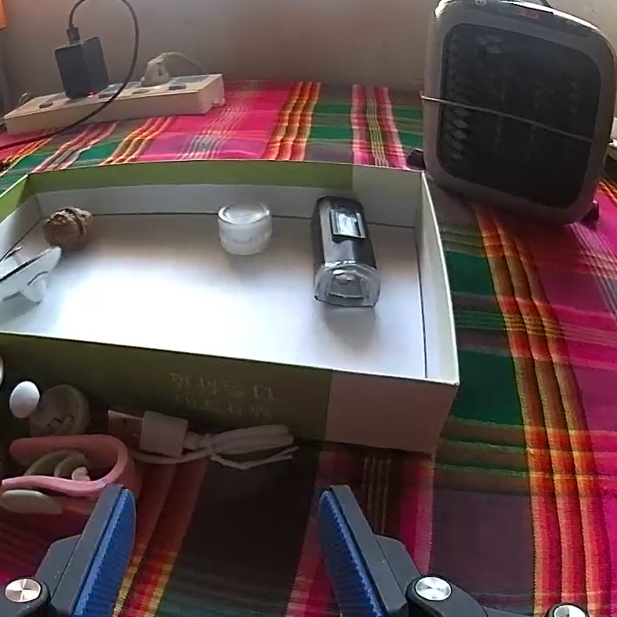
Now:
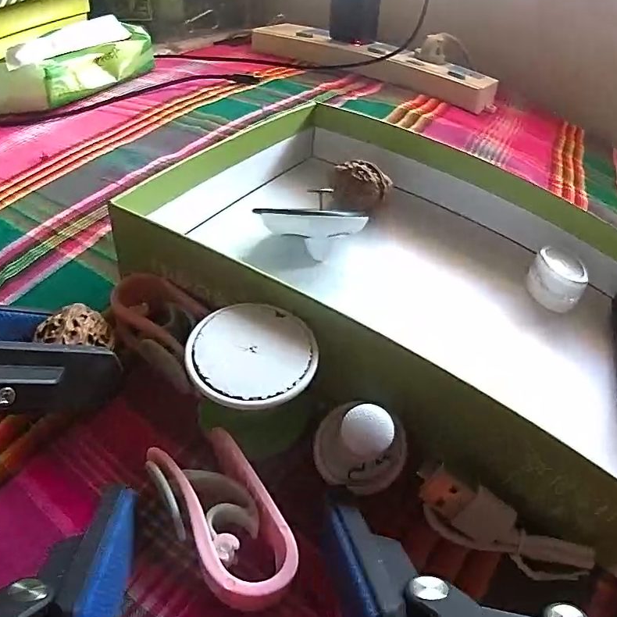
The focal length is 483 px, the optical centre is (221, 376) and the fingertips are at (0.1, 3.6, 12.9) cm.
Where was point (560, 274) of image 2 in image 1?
[239, 223]
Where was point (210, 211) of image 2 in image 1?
out of view
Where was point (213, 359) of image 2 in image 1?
out of view
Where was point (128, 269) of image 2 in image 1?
out of view
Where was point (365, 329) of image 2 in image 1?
[49, 339]
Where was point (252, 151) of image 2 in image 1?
out of view
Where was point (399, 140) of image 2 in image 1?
[93, 178]
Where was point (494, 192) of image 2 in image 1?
[186, 181]
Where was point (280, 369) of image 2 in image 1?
out of view
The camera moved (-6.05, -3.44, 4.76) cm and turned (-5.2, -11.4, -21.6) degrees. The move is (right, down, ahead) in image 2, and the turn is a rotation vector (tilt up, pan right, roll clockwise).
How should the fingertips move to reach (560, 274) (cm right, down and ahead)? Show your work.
Match in image 1: (239, 223)
Lens distortion: too large to triangulate
Depth by eye ≈ 16.1 cm
Right of the camera ≈ 14.1 cm
Down from the camera ≈ -4.3 cm
Offset = (right, down, depth) - fingertips = (14.1, -4.3, 16.1) - (0.1, 3.6, 12.9) = (14.0, -7.9, 3.2) cm
Is that point where the fingertips would close? no
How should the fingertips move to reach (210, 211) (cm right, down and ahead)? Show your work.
Match in image 1: out of view, so can't triangulate
Depth by eye ≈ 20.4 cm
Right of the camera ≈ -0.5 cm
Down from the camera ≈ -7.3 cm
Offset = (right, down, depth) - fingertips = (-0.5, -7.3, 20.4) - (0.1, 3.6, 12.9) = (-0.6, -10.9, 7.5) cm
Is that point where the fingertips would close? no
